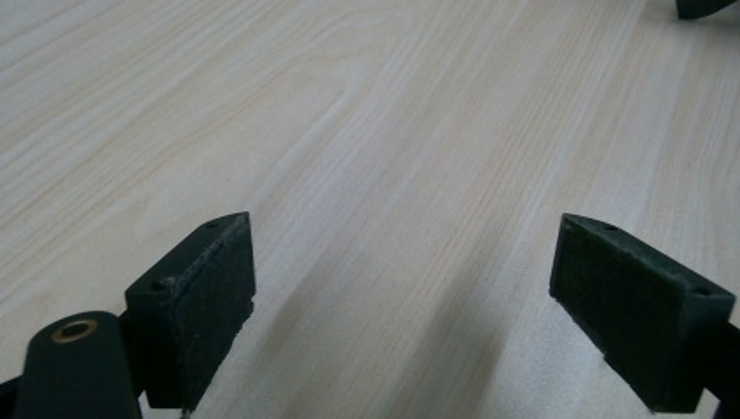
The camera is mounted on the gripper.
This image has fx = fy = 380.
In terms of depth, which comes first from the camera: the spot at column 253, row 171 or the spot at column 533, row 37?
the spot at column 253, row 171

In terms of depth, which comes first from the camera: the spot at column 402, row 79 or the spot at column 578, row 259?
the spot at column 578, row 259

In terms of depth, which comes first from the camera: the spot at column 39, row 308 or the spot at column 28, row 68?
the spot at column 39, row 308

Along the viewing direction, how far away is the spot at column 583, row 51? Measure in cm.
roughly 18.0 cm

